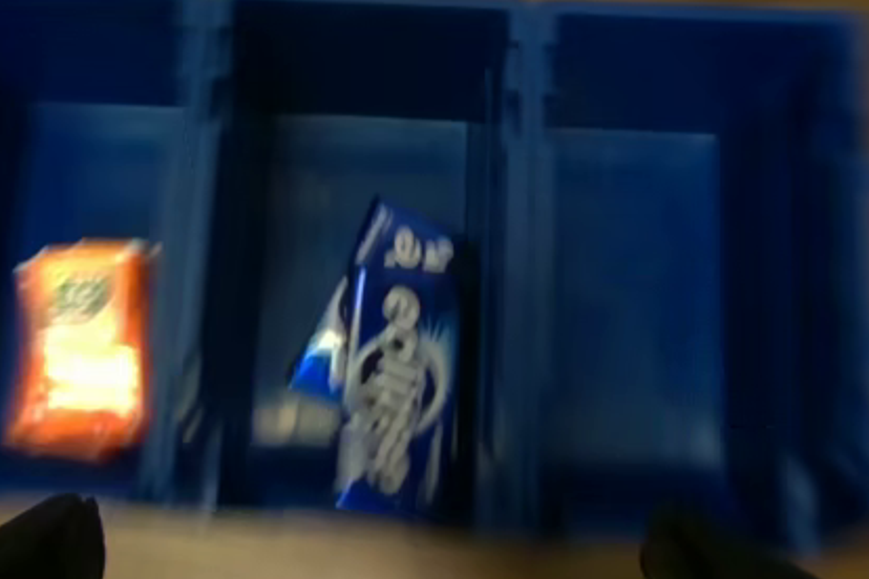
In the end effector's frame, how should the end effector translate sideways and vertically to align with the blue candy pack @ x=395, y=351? 3 mm to the right, 59 mm down
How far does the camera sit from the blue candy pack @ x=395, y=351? about 241 mm
